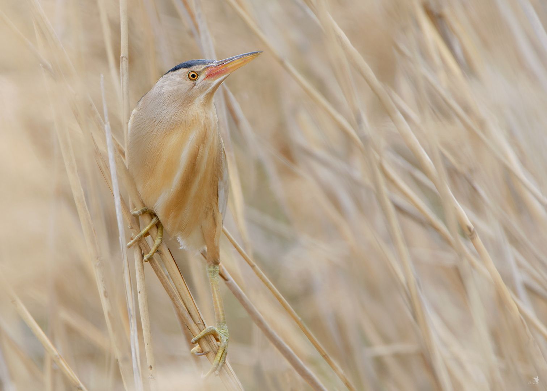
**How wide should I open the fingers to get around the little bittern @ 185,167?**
7.6 centimeters

